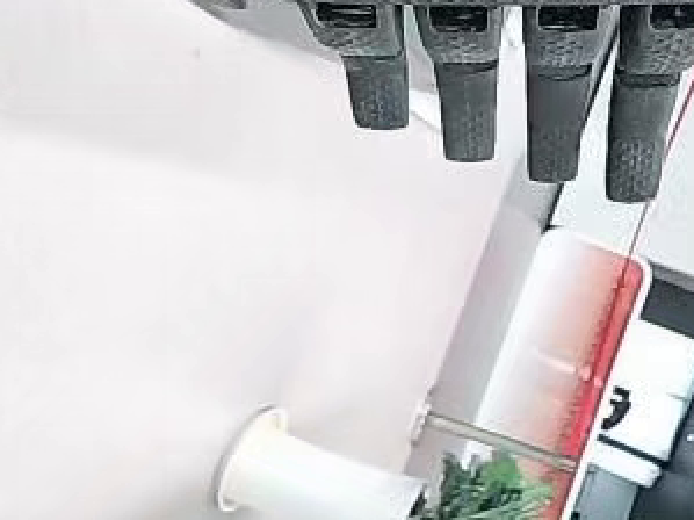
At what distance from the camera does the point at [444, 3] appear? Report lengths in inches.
The distance between the lens and the point at [444, 3] is 4.0 in.
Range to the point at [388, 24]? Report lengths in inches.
The distance between the lens and the point at [388, 24] is 4.9 in.
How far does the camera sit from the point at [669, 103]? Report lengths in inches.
Along the camera's viewing axis, the point at [669, 103] is 5.0 in out.
